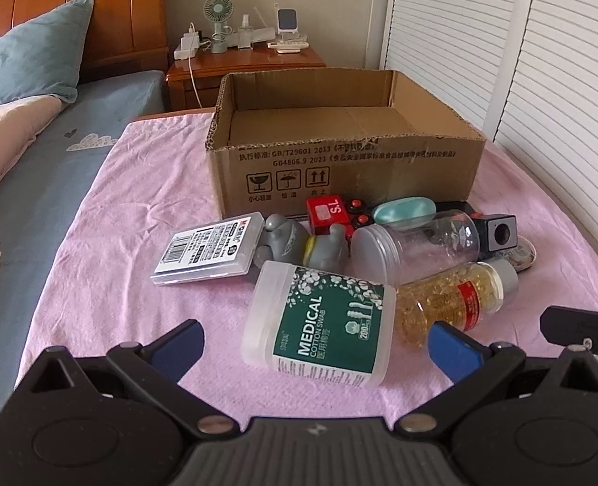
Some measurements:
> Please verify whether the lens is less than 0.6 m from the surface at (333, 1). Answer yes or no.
no
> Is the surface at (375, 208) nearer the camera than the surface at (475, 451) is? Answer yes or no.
no
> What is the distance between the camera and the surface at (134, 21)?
The surface at (134, 21) sits 0.860 m from the camera.
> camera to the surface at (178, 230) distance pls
The depth of the surface at (178, 230) is 0.299 m.
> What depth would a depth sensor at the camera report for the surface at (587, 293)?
The surface at (587, 293) lies at roughly 0.241 m from the camera.
